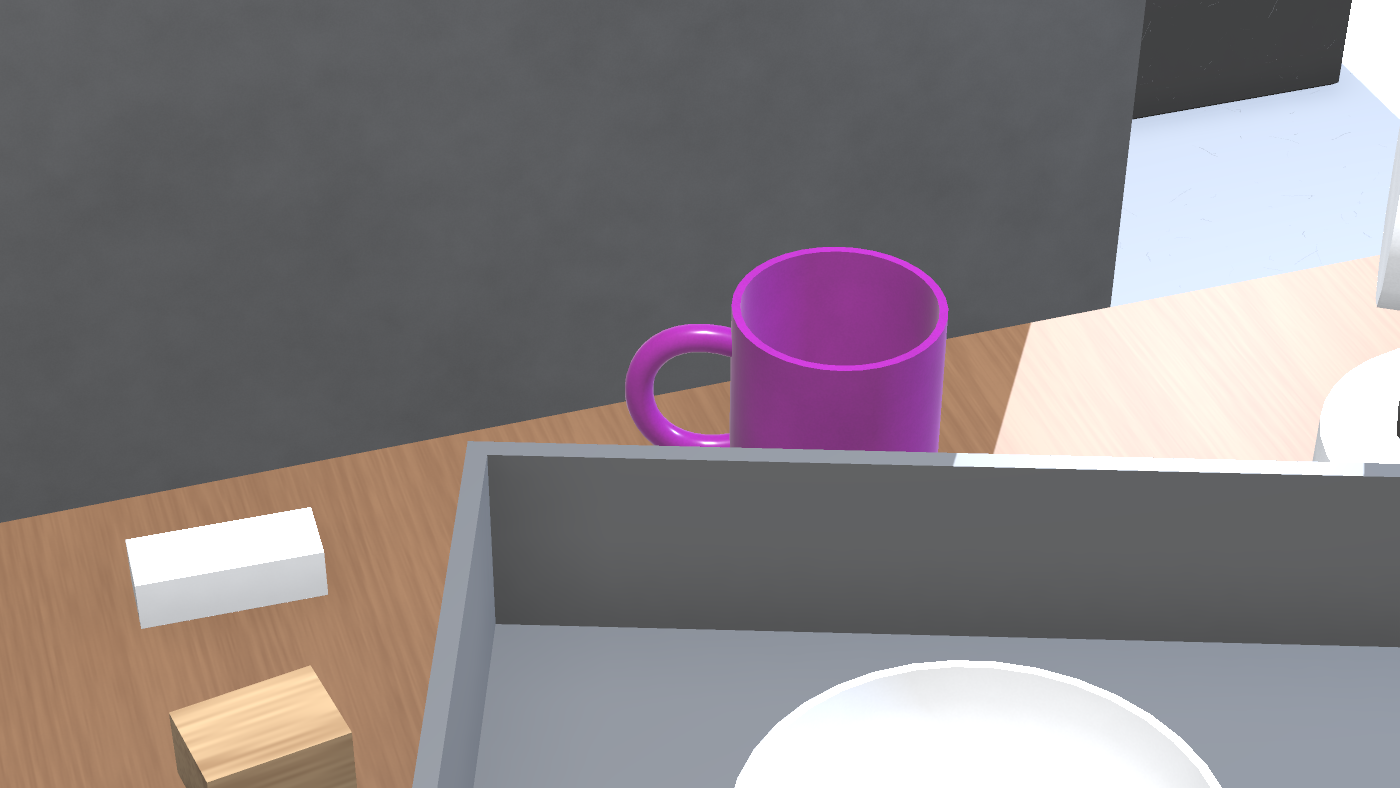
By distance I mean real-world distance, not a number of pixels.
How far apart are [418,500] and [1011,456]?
0.224 metres

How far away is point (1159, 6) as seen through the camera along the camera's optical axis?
264.3cm

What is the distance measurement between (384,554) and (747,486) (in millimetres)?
146

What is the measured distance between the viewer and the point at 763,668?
0.915 meters

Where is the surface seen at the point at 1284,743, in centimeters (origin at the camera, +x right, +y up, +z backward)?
(18.7, -11.2, -88.9)

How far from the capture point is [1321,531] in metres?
0.897

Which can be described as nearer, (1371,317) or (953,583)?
(953,583)

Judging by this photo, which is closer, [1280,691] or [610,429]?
[1280,691]

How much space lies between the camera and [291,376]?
4.599 feet

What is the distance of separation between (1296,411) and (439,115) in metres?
0.484

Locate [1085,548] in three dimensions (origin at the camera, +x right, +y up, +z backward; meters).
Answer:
(0.125, -0.050, -0.905)

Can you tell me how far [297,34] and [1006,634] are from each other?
52.6 centimetres

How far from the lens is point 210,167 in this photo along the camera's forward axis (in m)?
1.317

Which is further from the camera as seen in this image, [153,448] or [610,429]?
[153,448]

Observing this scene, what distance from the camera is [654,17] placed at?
4.424ft

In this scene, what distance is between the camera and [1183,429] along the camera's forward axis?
1.026m

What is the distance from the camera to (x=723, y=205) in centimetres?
142.7

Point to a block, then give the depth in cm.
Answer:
[265,737], 85.5 cm
